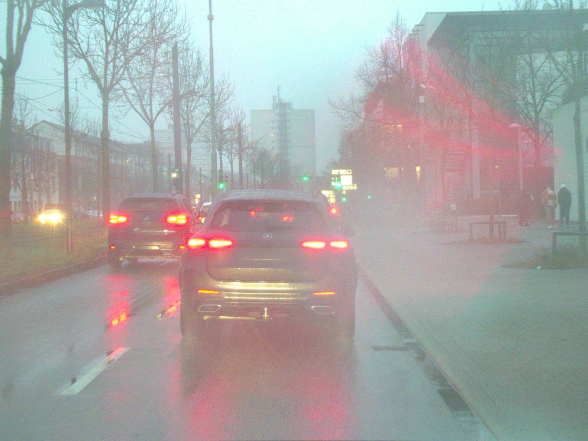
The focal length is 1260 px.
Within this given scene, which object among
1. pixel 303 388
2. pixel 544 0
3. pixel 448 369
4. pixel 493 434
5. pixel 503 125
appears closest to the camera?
pixel 493 434

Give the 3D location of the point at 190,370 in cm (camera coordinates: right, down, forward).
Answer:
(-100, 145, 1227)

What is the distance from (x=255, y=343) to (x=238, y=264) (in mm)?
781

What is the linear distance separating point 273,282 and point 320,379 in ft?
3.45

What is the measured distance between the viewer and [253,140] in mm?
12358

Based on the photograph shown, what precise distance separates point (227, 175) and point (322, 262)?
126cm

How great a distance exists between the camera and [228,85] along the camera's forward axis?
12.3 m

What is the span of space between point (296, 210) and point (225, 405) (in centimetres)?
201

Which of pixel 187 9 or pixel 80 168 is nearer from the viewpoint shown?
pixel 80 168

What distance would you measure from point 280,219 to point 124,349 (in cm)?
199

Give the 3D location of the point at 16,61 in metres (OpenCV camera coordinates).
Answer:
(-5.59, -3.18, 25.45)

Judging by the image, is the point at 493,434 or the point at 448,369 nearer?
the point at 493,434

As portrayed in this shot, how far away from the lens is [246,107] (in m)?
12.3

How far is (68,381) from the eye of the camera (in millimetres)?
10516

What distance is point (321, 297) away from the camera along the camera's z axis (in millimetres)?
12324

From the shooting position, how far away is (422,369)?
1167 centimetres

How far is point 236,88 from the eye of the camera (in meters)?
12.3

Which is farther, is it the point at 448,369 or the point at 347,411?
the point at 347,411

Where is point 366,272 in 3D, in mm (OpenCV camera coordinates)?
(711, 510, 12397)

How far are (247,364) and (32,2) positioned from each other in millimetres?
13885

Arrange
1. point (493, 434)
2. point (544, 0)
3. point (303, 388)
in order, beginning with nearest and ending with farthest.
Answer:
point (493, 434) < point (303, 388) < point (544, 0)

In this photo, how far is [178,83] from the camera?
5298cm

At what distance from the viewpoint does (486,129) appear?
38463 mm
